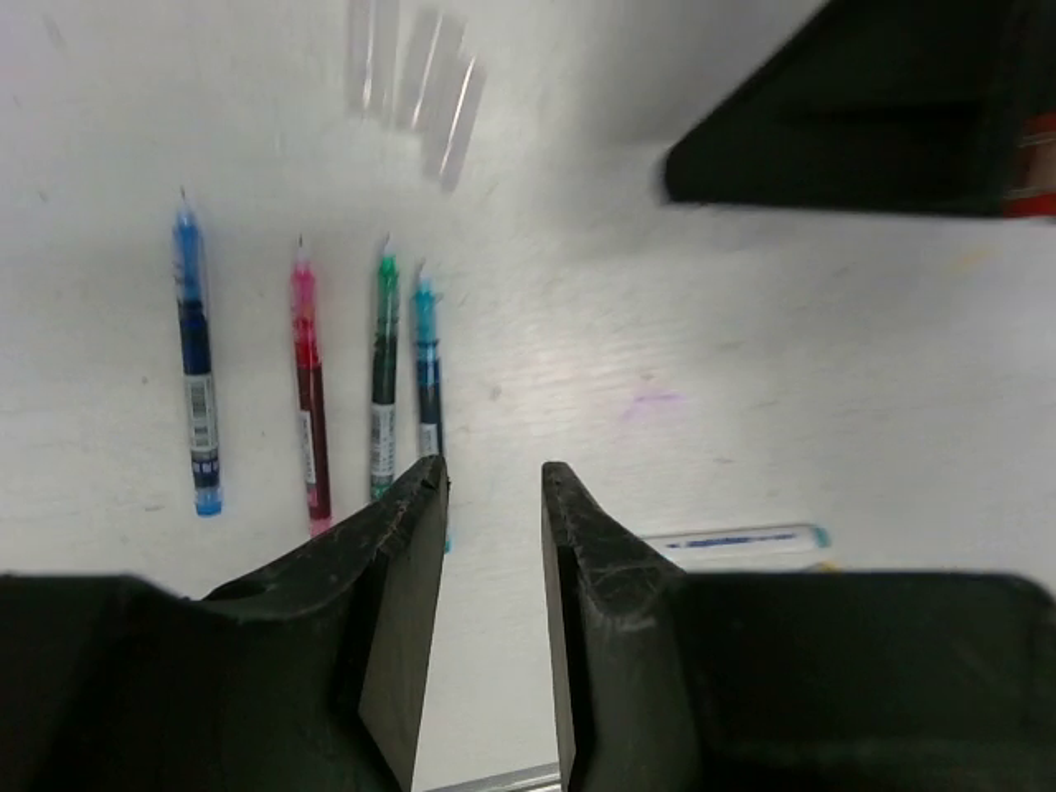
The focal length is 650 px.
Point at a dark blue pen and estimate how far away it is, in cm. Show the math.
Pixel: (192, 304)
Opposite edges: (185, 197), (208, 516)
Apparent size = √((208 - 185)² + (516 - 197)²) = 320 px
Actual size ≈ 12.1 cm
Depth = focal length · actual size / apparent size = 650 · 12.1 / 320 = 24.6 cm
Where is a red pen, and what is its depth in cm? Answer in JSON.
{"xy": [302, 281], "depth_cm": 23.9}
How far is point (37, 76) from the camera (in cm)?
21.1
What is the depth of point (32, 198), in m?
0.221
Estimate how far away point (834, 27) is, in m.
0.148
